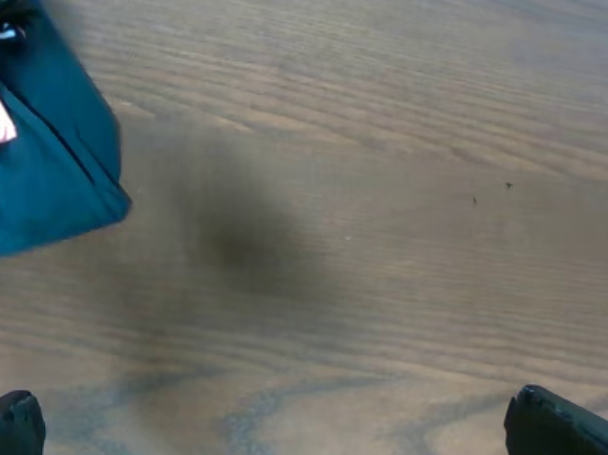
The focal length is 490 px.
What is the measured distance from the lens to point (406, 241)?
37.0 centimetres

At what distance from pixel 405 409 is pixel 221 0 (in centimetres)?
36.5

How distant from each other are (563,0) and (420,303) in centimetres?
40.7

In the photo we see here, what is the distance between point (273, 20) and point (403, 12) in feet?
0.43

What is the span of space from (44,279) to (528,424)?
0.29m

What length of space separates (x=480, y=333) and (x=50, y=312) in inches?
11.30

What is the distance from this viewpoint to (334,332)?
326 mm

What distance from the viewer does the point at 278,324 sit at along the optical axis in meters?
0.32

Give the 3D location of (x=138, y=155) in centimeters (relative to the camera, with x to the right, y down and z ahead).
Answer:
(-12.0, -5.1, 34.8)

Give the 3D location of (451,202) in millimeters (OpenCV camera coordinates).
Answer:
(116, -19, 395)

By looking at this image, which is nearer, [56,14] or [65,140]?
[65,140]

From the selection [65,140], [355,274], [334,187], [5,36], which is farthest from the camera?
[334,187]

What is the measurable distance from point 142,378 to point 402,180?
0.790ft

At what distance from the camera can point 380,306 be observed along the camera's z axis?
1.123 ft

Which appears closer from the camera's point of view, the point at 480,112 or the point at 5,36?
the point at 5,36

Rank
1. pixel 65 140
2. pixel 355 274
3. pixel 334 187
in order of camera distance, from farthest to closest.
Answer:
pixel 334 187 → pixel 355 274 → pixel 65 140

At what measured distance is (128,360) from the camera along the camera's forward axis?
0.942 ft

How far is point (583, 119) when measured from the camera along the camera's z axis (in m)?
0.47

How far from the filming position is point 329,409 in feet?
1.00

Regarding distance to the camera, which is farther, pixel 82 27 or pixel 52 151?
pixel 82 27

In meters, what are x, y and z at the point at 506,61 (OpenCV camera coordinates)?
(0.192, -0.159, 0.483)

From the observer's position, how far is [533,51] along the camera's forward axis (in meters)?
0.50

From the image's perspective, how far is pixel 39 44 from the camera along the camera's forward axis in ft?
1.09
